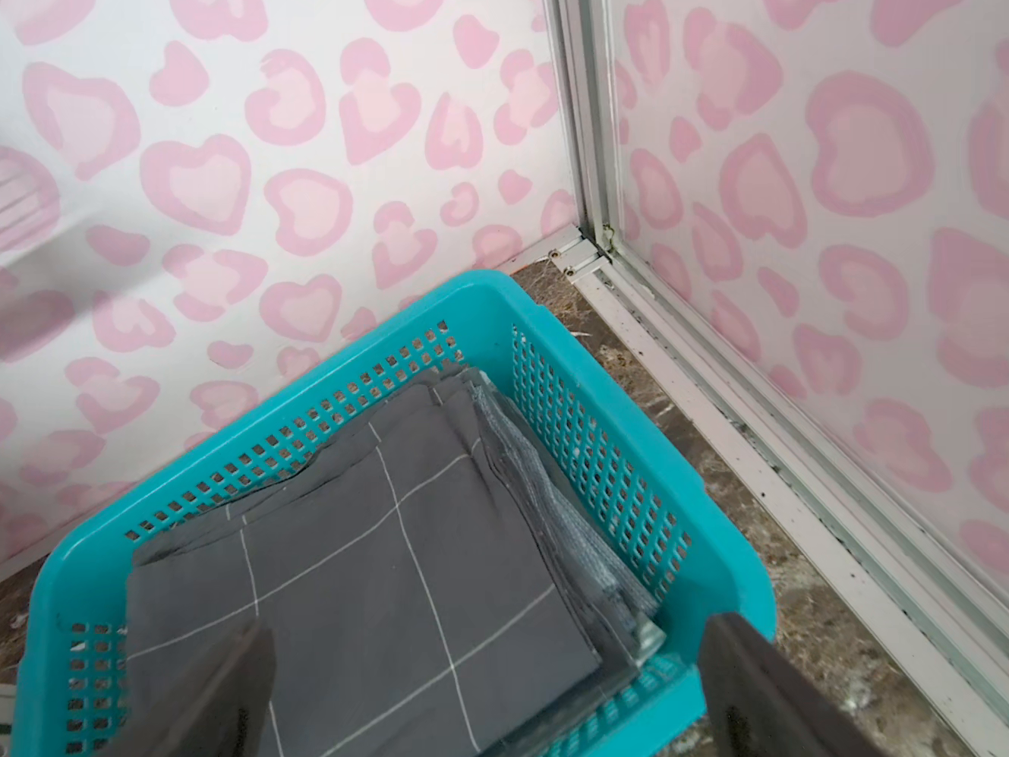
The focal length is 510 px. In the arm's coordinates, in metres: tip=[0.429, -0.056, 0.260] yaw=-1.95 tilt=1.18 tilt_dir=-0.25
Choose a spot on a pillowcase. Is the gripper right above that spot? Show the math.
Pillowcase: at (379, 585)
Where the gripper would land: (587, 735)
Offset right in the image ≈ -0.105 m
Offset up in the image ≈ 0.066 m
Image right, in the arm's axes = (cos(yaw), sin(yaw)) = (cos(-1.95), sin(-1.95)) = (-0.370, -0.929)
Image up, in the arm's axes = (-sin(yaw), cos(yaw)) = (0.929, -0.370)
Move = offset right × image right + offset up × image up = -0.105 × (-0.370, -0.929) + 0.066 × (0.929, -0.370) = (0.100, 0.073) m
Goal = tip + move = (0.429, -0.056) + (0.100, 0.073) = (0.529, 0.017) m
Length of the move = √(0.100² + 0.073²) = 0.124 m
Lined up (within 0.02 m)? 0.124 ≥ 0.02, so no
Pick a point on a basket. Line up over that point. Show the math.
Basket: at (726, 554)
Where the gripper would land: (587, 735)
Offset right in the image ≈ 0.066 m
Offset up in the image ≈ 0.058 m
Image right, in the arm's axes = (cos(yaw), sin(yaw)) = (cos(-1.95), sin(-1.95)) = (-0.370, -0.929)
Image up, in the arm's axes = (-sin(yaw), cos(yaw)) = (0.929, -0.370)
Move = offset right × image right + offset up × image up = 0.066 × (-0.370, -0.929) + 0.058 × (0.929, -0.370) = (0.029, -0.083) m
Goal = tip + move = (0.429, -0.056) + (0.029, -0.083) = (0.458, -0.139) m
Length of the move = √(0.029² + (-0.083)²) = 0.088 m
Lined up to begin with (within 0.02 m)? 0.088 ≥ 0.02, so no
